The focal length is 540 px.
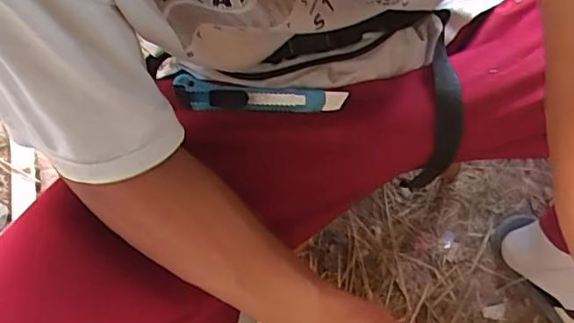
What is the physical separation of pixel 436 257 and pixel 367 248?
0.102 meters

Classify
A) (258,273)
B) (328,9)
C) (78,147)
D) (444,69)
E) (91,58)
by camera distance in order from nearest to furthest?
1. (91,58)
2. (78,147)
3. (258,273)
4. (328,9)
5. (444,69)

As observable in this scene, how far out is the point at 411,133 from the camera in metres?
0.475

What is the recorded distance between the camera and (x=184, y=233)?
1.237 ft

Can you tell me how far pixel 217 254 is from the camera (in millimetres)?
377

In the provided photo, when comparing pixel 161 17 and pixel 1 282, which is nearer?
pixel 161 17

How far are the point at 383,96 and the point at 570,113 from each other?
0.591 feet

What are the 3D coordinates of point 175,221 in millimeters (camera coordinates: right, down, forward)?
(-77, 42, 380)

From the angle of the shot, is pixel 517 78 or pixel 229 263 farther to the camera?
pixel 517 78

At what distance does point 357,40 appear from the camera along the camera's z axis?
1.674 ft

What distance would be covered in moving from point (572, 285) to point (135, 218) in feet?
1.863

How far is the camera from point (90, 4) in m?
0.296

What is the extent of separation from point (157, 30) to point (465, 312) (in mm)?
614

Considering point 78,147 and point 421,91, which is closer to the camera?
point 78,147

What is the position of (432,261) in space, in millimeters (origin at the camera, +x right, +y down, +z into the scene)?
(213, 147, 799)

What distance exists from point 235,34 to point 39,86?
0.162 metres

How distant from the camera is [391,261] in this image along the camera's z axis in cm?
80.3

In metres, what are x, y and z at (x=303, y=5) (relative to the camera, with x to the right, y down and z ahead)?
(0.012, -0.119, 0.416)

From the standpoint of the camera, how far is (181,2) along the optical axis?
355mm

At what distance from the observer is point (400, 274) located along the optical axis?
0.794m

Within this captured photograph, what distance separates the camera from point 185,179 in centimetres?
39.5

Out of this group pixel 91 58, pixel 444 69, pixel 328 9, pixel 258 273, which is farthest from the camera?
pixel 444 69

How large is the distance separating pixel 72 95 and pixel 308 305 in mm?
205
